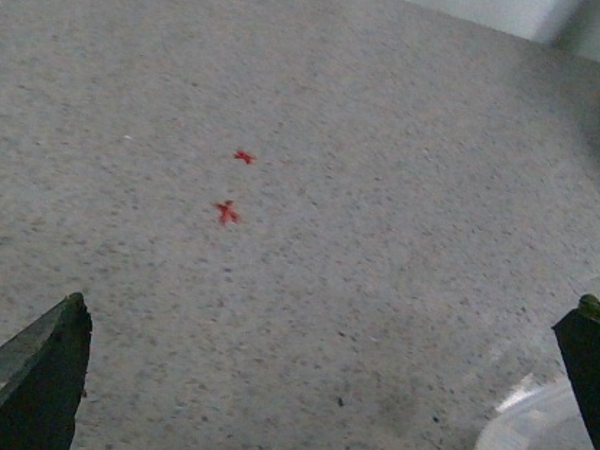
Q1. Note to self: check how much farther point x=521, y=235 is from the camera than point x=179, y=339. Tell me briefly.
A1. The difference in camera distance, point x=521, y=235 minus point x=179, y=339, is 11.3 cm.

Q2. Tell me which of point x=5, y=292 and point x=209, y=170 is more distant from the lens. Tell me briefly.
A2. Comparing point x=209, y=170 and point x=5, y=292, the more distant object is point x=209, y=170.

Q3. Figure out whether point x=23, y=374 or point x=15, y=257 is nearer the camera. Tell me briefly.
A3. In the comparison between point x=15, y=257 and point x=23, y=374, the closer to the camera is point x=23, y=374.

